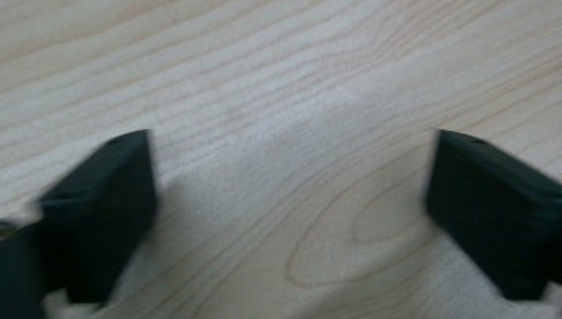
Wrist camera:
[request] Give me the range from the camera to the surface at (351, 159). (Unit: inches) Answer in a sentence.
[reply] It's about 4.3 inches away.
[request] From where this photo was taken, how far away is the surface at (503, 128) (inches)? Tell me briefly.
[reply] Approximately 4.6 inches.
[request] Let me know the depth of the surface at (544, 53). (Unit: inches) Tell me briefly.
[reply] Looks like 5.1 inches.
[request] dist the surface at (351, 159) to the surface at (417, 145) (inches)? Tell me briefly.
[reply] Somewhere around 0.9 inches.
